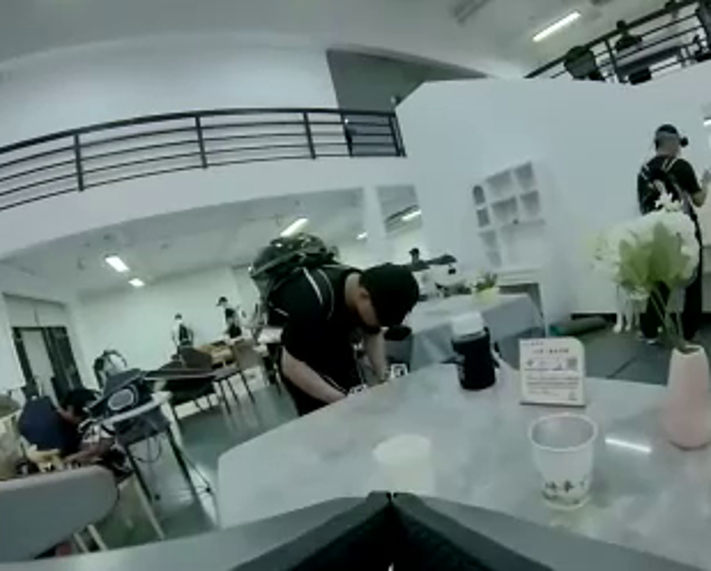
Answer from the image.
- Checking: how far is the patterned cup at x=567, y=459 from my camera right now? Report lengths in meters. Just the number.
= 0.3
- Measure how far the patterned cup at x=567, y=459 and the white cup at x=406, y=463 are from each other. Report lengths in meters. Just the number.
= 0.2
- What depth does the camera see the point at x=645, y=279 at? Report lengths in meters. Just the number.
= 0.3
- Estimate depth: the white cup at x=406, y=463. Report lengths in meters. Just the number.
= 0.4
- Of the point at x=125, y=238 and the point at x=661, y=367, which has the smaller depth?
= point at x=661, y=367
